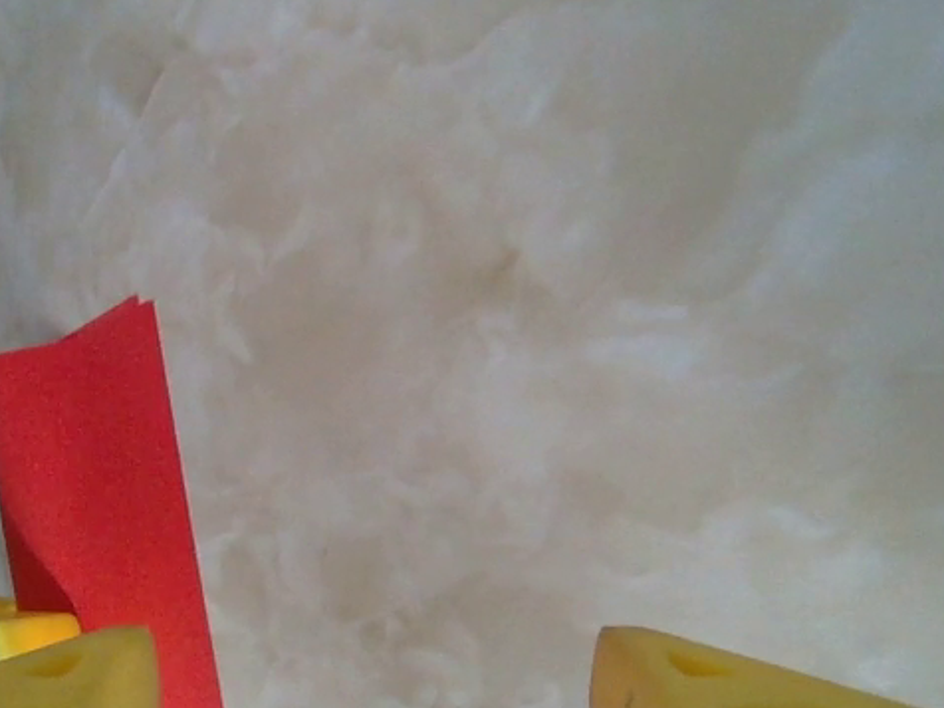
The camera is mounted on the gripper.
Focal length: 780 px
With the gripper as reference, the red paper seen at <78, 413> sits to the left.
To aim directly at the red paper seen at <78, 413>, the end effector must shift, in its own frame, down.
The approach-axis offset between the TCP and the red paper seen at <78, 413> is 6.8 inches.
